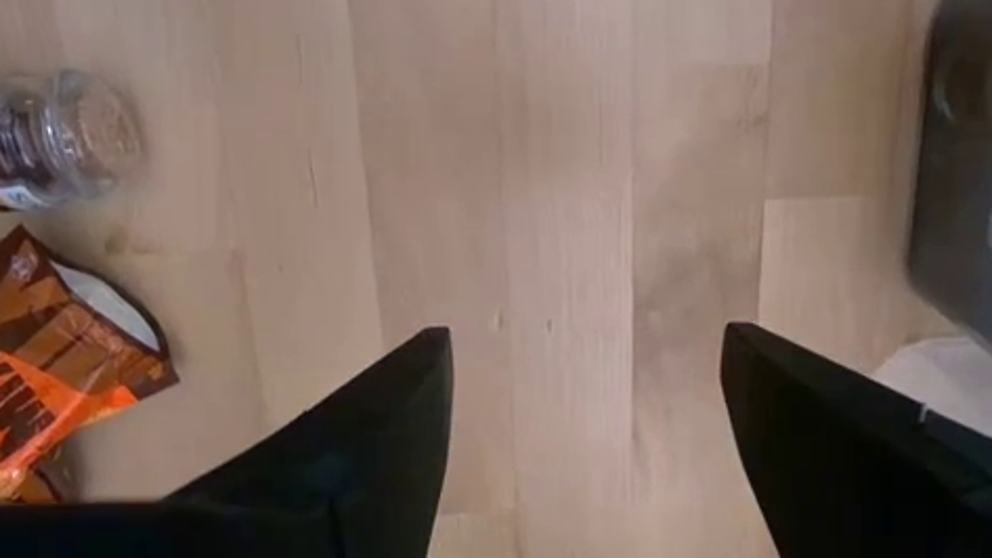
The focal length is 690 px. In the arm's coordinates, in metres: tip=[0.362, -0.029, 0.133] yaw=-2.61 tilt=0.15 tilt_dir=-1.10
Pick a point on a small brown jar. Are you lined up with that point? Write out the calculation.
Small brown jar: at (1, 143)
Spot straight below the gripper: (551, 214)
Offset right in the image ≈ -0.158 m
Offset up in the image ≈ 0.028 m
Image right, in the arm's axes = (cos(yaw), sin(yaw)) = (cos(-2.61), sin(-2.61)) = (-0.862, -0.507)
Image up, in the arm's axes = (-sin(yaw), cos(yaw)) = (0.507, -0.862)
Move = offset right * image right + offset up * image up = -0.158 * (-0.862, -0.507) + 0.028 * (0.507, -0.862) = (0.150, 0.056) m
Target = tip + move = (0.362, -0.029) + (0.150, 0.056) = (0.512, 0.027) m
Distance to move = sqrt(0.150^2 + 0.056^2) = 0.160 m
Lined up (within 0.02 m)? 0.160 >= 0.02, so no
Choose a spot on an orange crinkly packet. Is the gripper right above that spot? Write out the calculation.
Orange crinkly packet: at (11, 359)
Spot straight below the gripper: (551, 214)
Offset right in the image ≈ -0.175 m
Offset up in the image ≈ -0.043 m
Image right, in the arm's axes = (cos(yaw), sin(yaw)) = (cos(-2.61), sin(-2.61)) = (-0.862, -0.507)
Image up, in the arm's axes = (-sin(yaw), cos(yaw)) = (0.507, -0.862)
Move = offset right * image right + offset up * image up = -0.175 * (-0.862, -0.507) + (-0.043) * (0.507, -0.862) = (0.129, 0.126) m
Target = tip + move = (0.362, -0.029) + (0.129, 0.126) = (0.491, 0.097) m
Distance to move = sqrt(0.129^2 + 0.126^2) = 0.180 m
Lined up (within 0.02 m)? 0.180 >= 0.02, so no
